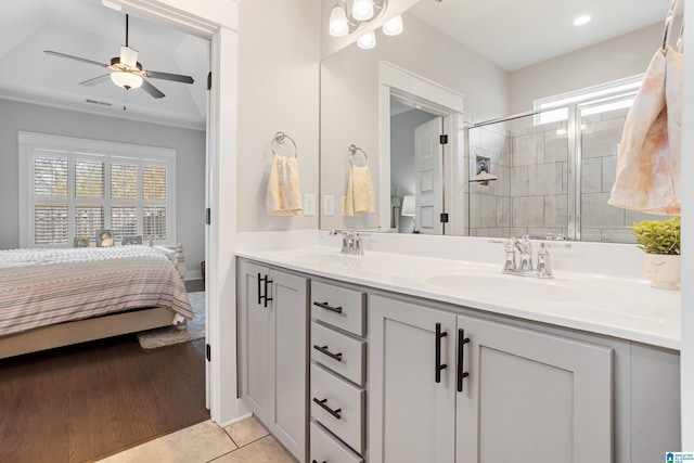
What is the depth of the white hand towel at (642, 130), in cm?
73.9
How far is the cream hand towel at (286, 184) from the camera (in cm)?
186.9
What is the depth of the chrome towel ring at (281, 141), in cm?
195.4
